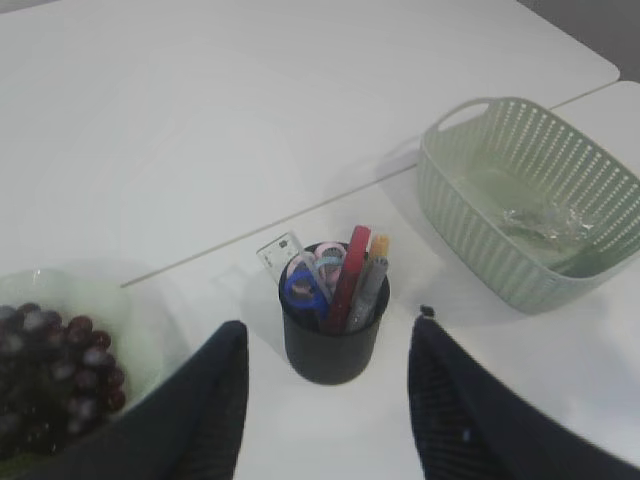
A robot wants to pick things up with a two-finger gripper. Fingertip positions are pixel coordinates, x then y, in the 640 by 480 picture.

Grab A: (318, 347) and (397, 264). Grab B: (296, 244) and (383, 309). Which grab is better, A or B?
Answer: A

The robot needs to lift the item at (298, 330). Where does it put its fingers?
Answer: [[317, 241], [389, 305]]

